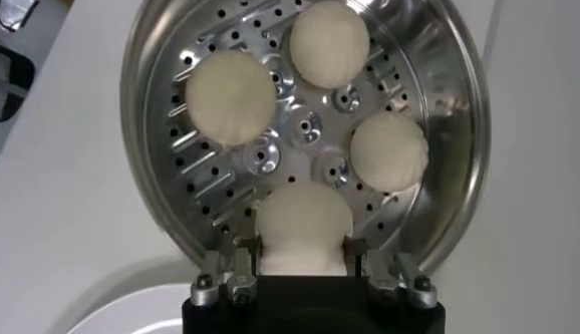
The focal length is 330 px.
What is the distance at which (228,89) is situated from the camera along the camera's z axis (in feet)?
0.785

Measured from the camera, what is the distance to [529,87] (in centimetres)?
59.2

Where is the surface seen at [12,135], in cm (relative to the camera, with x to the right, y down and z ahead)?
(-30.9, -3.5, 35.9)

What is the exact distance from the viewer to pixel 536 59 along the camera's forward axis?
1.981ft

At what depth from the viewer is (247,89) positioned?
0.244 metres

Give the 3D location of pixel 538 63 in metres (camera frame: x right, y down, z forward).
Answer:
(0.458, -0.190, 0.604)

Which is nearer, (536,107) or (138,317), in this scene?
(138,317)

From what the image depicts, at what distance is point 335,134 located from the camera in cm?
31.6

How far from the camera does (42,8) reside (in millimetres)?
814

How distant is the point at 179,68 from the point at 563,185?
683 mm

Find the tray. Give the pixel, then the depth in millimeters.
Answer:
[303,132], 307 millimeters

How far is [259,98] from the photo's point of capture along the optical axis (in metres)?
0.251

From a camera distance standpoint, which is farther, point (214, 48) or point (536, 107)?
point (536, 107)

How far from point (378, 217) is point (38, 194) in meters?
0.372

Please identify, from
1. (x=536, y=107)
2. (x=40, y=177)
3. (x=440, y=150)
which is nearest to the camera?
(x=440, y=150)

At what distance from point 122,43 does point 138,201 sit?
19.5 cm

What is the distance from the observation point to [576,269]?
58.7 cm

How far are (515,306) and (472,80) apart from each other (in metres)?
0.454
